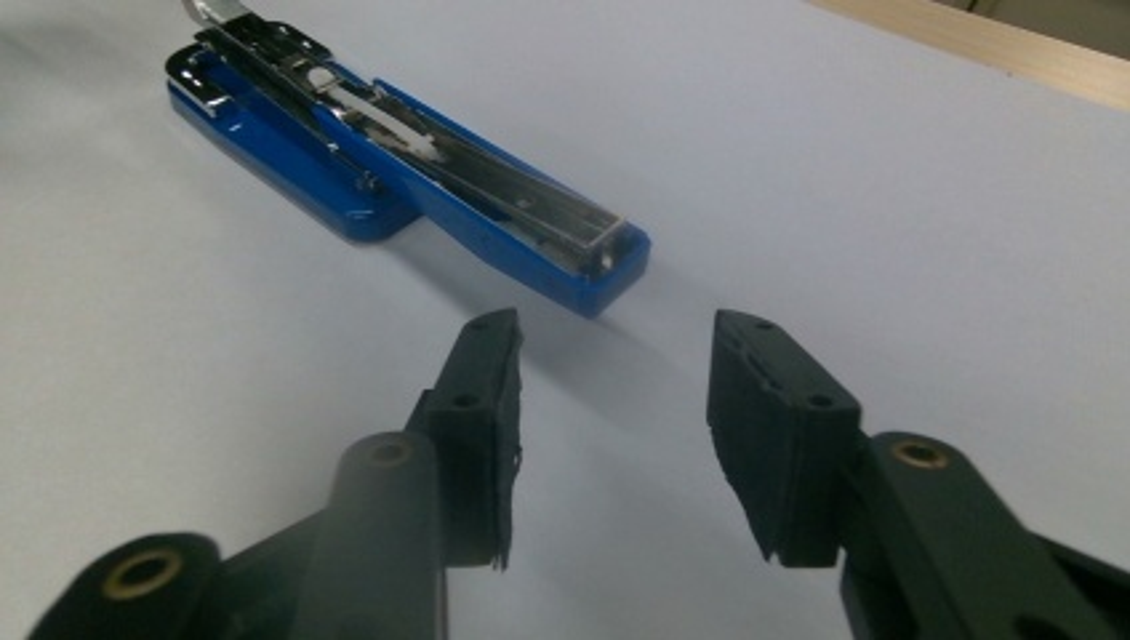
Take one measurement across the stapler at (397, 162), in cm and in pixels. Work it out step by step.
Real size ≈ 4.6 cm
Edges: (354, 237), (429, 108)
Size in pixels = √((429 − 354)² + (237 − 108)²) = 149 px
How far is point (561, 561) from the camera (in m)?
0.129
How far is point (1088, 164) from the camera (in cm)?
21.6
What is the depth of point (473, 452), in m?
0.073
